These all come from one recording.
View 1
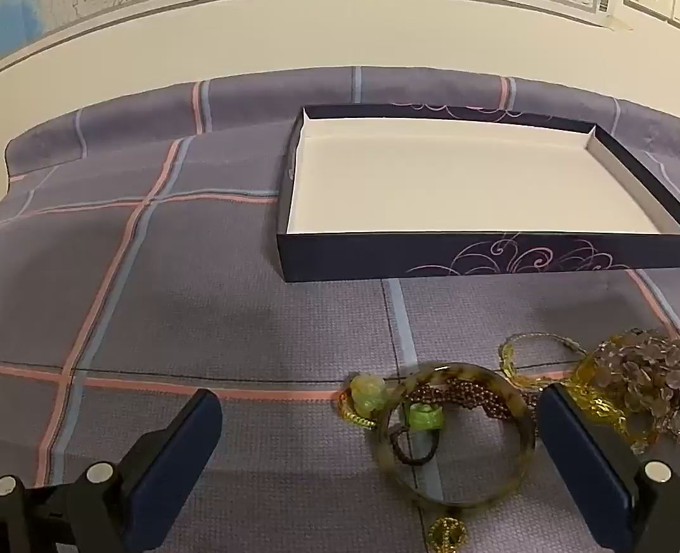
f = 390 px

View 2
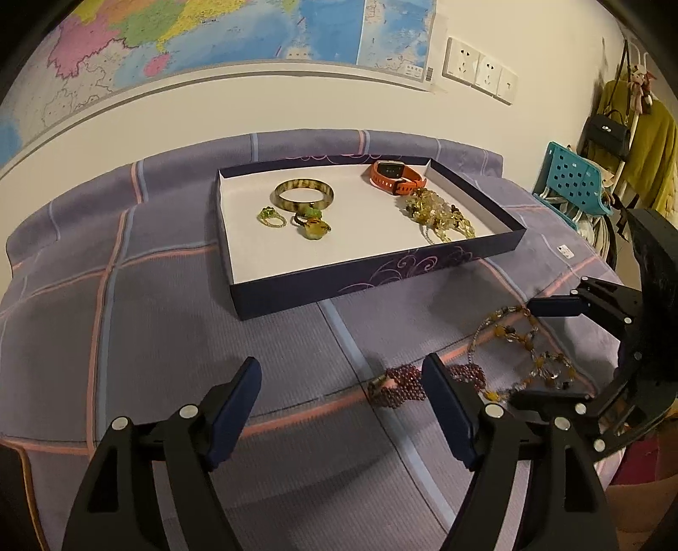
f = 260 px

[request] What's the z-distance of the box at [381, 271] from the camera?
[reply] 17.5 centimeters
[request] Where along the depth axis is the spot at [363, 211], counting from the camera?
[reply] 25.4 centimeters
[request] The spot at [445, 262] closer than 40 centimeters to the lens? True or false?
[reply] True
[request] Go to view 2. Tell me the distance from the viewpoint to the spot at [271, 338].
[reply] 14.9 centimeters
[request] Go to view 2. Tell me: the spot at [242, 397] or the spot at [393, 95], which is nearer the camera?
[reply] The spot at [242, 397]
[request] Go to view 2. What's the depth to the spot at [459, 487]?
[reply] 9.7 centimeters
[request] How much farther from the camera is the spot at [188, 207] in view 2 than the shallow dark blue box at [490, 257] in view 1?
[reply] 3.7 centimeters
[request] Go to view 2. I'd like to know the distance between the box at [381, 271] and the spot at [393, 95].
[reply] 35.7 centimeters
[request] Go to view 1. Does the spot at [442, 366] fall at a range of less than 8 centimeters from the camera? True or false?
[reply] False
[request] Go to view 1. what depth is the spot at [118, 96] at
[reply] 37.9 centimeters
